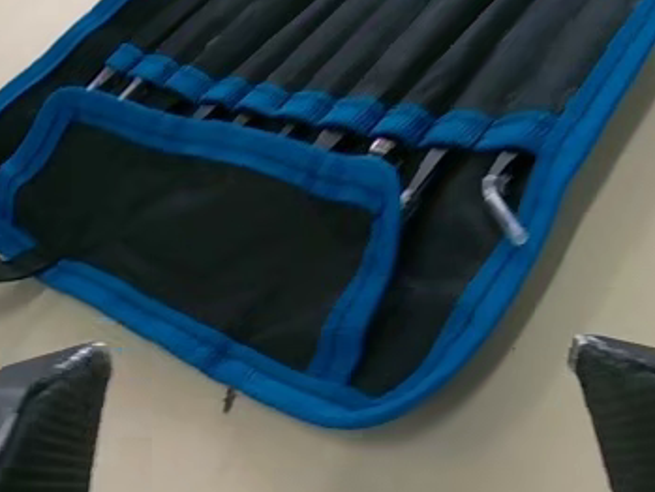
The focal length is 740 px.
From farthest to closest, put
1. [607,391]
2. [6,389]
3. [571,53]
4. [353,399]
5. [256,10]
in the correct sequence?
1. [256,10]
2. [571,53]
3. [353,399]
4. [607,391]
5. [6,389]

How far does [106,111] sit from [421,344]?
152 mm

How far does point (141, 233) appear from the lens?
0.749 feet

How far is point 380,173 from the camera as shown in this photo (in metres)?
0.200

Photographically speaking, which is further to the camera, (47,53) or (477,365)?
(47,53)

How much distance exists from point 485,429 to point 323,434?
1.42 inches

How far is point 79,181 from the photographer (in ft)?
0.823

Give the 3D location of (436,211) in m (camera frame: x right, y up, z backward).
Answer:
(0.027, 0.008, -0.193)

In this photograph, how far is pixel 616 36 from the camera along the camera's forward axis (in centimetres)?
20.9

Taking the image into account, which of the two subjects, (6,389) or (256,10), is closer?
(6,389)

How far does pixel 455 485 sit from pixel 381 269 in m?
0.057

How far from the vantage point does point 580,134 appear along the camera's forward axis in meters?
0.189

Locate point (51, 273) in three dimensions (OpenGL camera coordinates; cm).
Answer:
(-9.0, -0.9, -23.3)

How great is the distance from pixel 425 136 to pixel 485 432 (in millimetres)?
90

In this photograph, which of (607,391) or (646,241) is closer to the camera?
(607,391)

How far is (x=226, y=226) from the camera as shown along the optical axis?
0.217 m

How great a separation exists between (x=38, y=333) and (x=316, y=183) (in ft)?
0.328

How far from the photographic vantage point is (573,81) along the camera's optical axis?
0.670 feet

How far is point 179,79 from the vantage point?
0.271 m

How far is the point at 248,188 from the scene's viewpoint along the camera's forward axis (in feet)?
0.732

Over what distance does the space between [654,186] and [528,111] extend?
0.038 metres

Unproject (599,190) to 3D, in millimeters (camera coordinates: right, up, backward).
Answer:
(66, 13, -188)

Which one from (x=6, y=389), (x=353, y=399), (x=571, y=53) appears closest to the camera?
(x=6, y=389)
